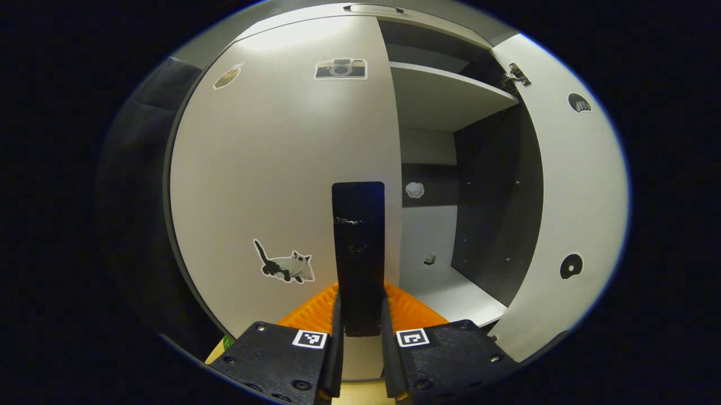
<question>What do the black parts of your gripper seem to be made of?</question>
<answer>Plastic, by the look of it</answer>
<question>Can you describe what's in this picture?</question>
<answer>A gripper holds a dark upright object in front of a pale cabinet with stickers on it and one door open to show its shelves.</answer>
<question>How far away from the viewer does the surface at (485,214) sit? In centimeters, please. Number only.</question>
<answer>33</answer>
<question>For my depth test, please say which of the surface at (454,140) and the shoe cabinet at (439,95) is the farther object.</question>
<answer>surface at (454,140)</answer>
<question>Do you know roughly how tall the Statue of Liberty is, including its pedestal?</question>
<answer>It stands about 93 metres tall from the ground to the tip of the torch.</answer>
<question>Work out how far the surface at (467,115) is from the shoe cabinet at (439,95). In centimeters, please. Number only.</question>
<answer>11</answer>
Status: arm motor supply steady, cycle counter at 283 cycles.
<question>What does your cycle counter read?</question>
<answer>283 cycles</answer>
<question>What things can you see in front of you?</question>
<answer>Cabinet, shelves, stickers, gripper, dark block</answer>
